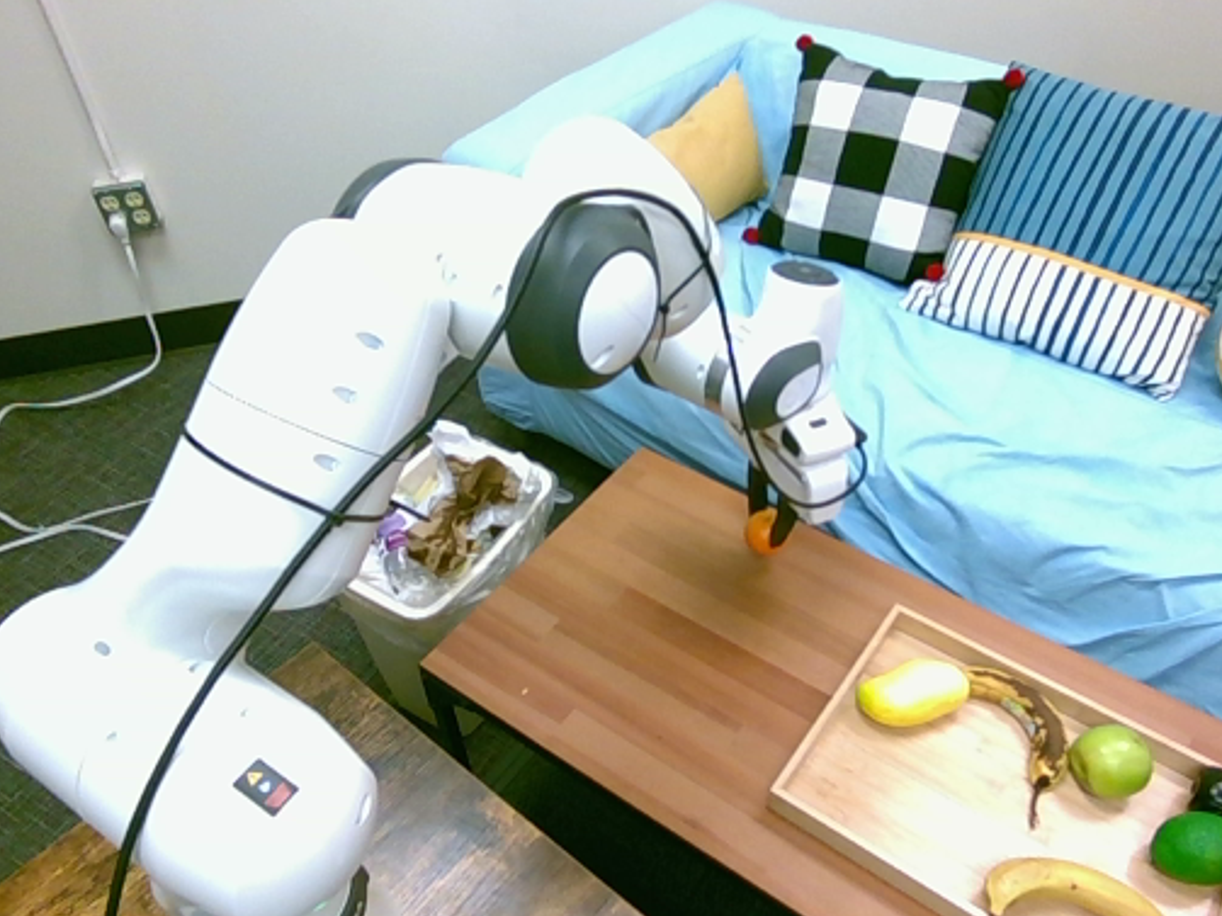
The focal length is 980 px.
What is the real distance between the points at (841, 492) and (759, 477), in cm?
13.7
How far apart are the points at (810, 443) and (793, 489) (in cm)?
8.0
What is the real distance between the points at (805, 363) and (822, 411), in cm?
11.6
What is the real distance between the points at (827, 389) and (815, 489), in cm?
10.5
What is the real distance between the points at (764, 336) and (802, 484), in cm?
19.4
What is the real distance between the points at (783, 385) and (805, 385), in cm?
3.8
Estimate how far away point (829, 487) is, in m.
1.029
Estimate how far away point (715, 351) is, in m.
0.927
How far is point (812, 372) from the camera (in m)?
0.933
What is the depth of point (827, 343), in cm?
97.2
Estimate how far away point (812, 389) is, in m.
0.952
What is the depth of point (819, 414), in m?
1.024
